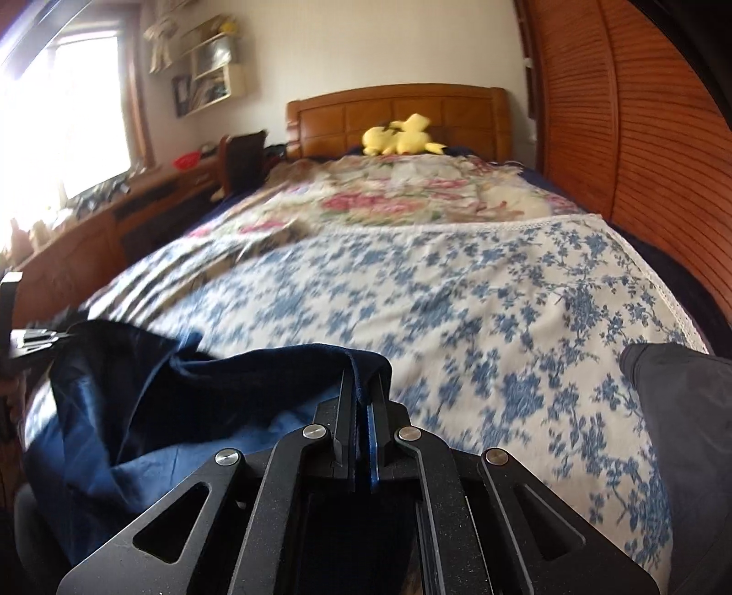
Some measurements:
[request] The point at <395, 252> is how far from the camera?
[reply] 0.5 m
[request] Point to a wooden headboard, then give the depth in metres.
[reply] <397, 113>, 1.4 m
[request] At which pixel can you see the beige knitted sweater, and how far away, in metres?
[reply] No beige knitted sweater in this image
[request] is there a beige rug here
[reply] No
